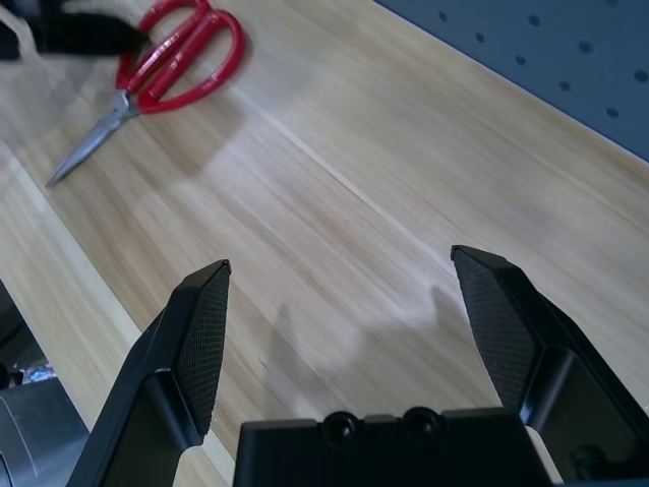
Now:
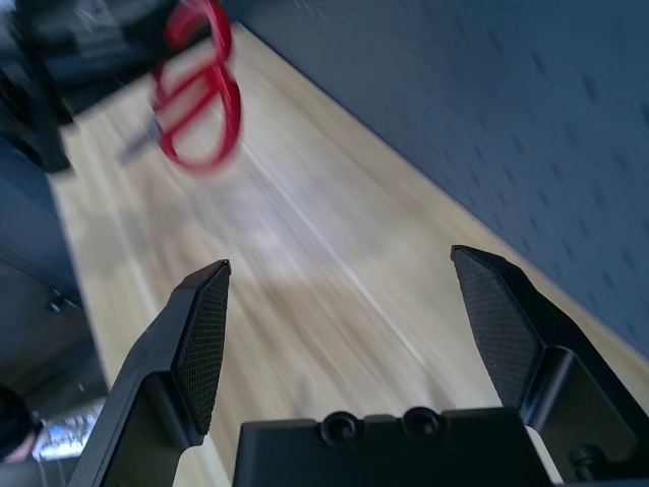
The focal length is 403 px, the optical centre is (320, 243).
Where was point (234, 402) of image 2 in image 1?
[166, 295]
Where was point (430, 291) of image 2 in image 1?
[373, 123]
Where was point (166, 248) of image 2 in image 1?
[53, 142]
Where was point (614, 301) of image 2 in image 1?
[593, 77]
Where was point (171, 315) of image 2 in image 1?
on the gripper
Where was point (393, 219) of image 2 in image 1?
[318, 47]
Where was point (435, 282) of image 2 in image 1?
[378, 111]
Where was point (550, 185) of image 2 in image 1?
out of view
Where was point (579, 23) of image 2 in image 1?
out of view
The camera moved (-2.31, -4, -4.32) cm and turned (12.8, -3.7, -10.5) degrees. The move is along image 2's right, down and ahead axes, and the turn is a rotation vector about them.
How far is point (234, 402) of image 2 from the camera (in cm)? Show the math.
Same point in image 1: (166, 295)
Lens distortion: small
With the camera's turn undone = (166, 295) rotated by (-12.8, 3.7, 10.5) degrees = (173, 360)
Parallax in x = 173 - 234 = -61 px
Pixels from centre = 173 - 320 = -147 px
Depth = (focal length × move right - pixels from centre × move ahead) / parallax = (403 × (-2.31) - (-147) × (-4.32)) / (-61) = (-930.93 - 635.04) / (-61) = -1565.97 / (-61) = 25.7 cm
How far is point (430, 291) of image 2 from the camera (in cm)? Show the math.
Same point in image 1: (373, 123)
Lens distortion: small
With the camera's turn undone = (373, 123) rotated by (-12.8, 3.7, 10.5) degrees = (410, 229)
Parallax in y = 229 - 291 = -62 px
Pixels from centre = 229 - 243 = -14 px
Depth = (focal length × move down - pixels from centre × move ahead) / parallax = (403 × (-4) - (-14) × (-4.32)) / (-62) = (-1612 - 60.48) / (-62) = -1672.48 / (-62) = 27.0 cm
